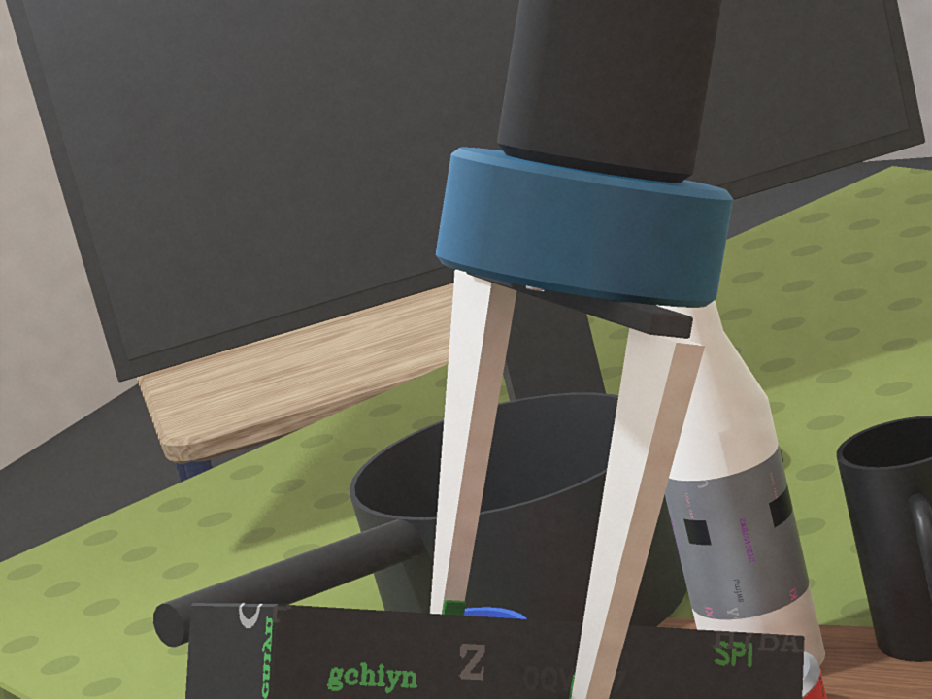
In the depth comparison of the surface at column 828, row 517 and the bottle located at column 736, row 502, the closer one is the bottle located at column 736, row 502.
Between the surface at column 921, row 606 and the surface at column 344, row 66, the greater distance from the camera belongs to the surface at column 344, row 66.
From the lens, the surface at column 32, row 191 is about 4.70 meters away.
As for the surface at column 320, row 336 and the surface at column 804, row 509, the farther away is the surface at column 320, row 336.
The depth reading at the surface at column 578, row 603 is 1.50 meters.
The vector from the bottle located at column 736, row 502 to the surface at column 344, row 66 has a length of 0.41 meters.
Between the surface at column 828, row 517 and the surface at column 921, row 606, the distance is 0.22 meters.
